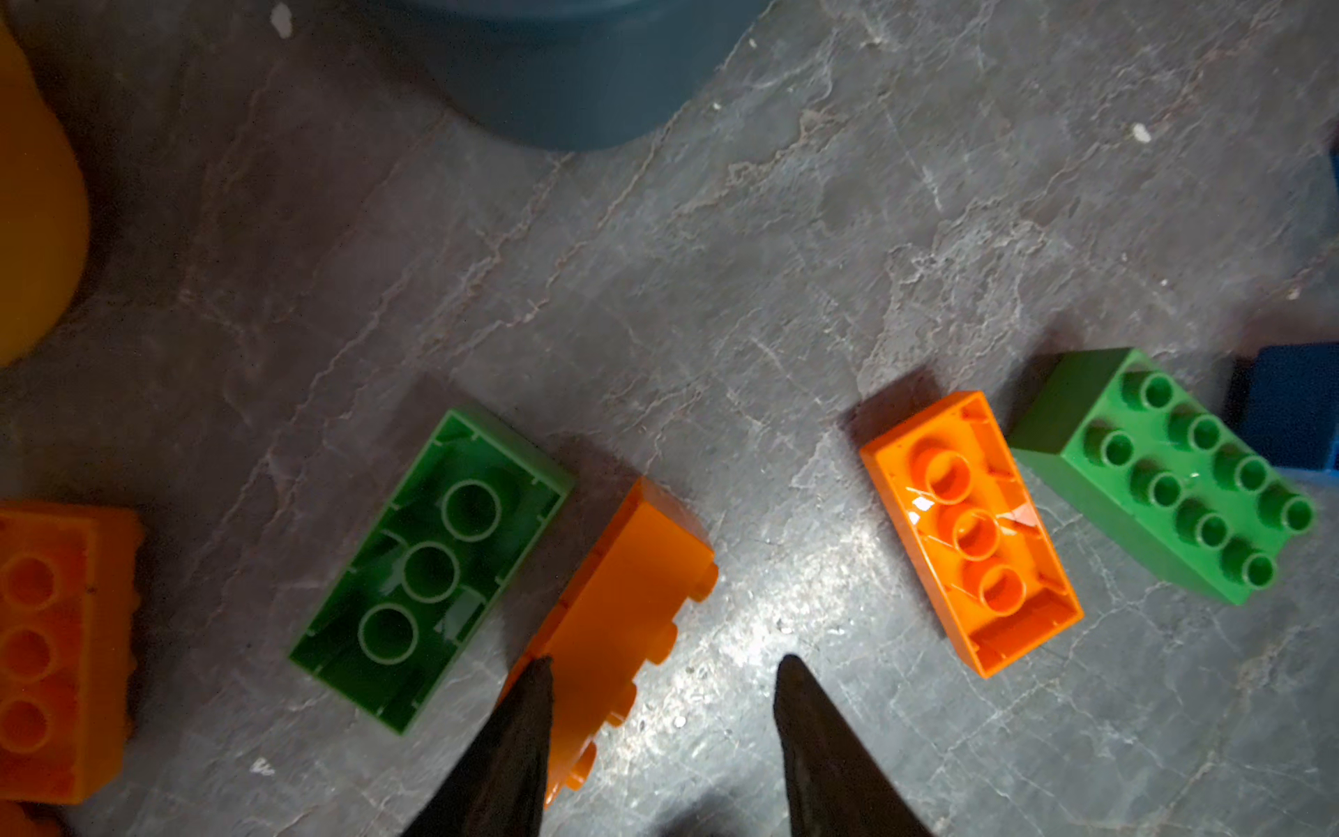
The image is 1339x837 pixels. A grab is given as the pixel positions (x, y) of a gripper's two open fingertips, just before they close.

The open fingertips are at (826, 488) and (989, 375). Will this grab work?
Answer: Yes

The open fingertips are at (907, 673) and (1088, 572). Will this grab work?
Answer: Yes

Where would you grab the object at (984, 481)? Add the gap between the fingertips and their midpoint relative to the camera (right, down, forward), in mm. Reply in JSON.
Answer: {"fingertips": [[900, 368], [1039, 651]], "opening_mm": 87, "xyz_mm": [86, 26, 132]}

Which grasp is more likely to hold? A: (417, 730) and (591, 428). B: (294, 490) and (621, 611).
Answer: A

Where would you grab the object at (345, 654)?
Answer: [[357, 527], [508, 633]]

